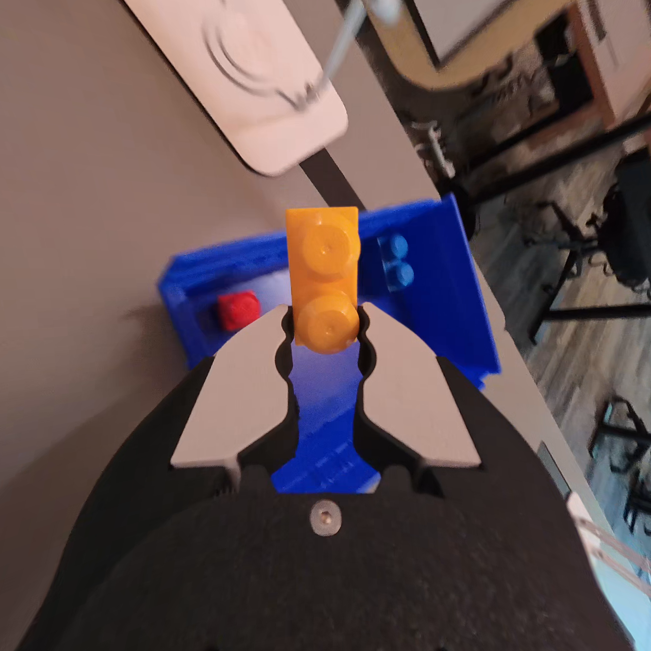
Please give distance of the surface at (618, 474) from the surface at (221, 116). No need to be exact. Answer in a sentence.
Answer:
The Euclidean distance from the surface at (618, 474) to the surface at (221, 116) measures 3.97m.
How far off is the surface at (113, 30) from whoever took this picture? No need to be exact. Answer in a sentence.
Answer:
Relative to the camera, the surface at (113, 30) sits at a depth of 0.24m.
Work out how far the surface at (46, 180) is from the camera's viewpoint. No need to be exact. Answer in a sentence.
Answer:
From the lens, the surface at (46, 180) is about 0.21m away.
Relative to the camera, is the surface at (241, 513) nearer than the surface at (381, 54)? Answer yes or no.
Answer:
yes
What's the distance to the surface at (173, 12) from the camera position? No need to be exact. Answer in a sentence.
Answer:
The surface at (173, 12) appears at a camera distance of 0.26m.
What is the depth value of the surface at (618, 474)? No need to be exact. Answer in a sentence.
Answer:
Looking through the camera, the surface at (618, 474) is about 2.55m away.
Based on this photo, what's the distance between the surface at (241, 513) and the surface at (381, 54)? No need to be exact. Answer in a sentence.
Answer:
From the surface at (241, 513) to the surface at (381, 54) it is 1.91m.
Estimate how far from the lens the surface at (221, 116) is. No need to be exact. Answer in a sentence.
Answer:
From the lens, the surface at (221, 116) is about 0.28m away.
